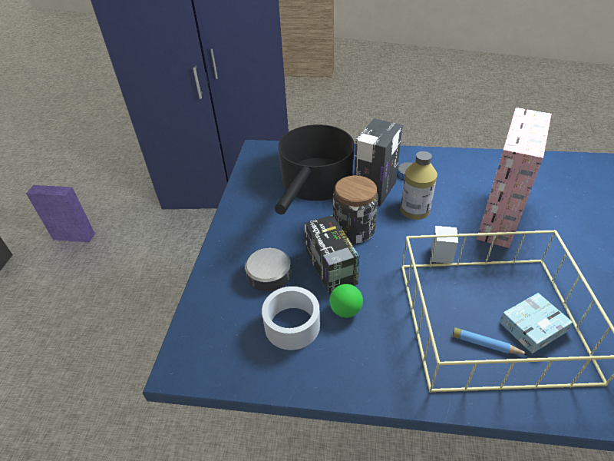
Query: Is it point <36, 356> or the can at pixel <268, 269> that's farther from the camera?
Result: point <36, 356>
Query: Which one is deeper in the image, point <461, 195> or the marker at pixel <486, 342>?
Result: point <461, 195>
Query: Estimate the distance that separates point <36, 356> and point <403, 160>. Roughly is fine.
Result: 1.59 meters
Query: Can you tell how far point <403, 160> is from the camera? Roughly is fine.
Result: 1.13 meters
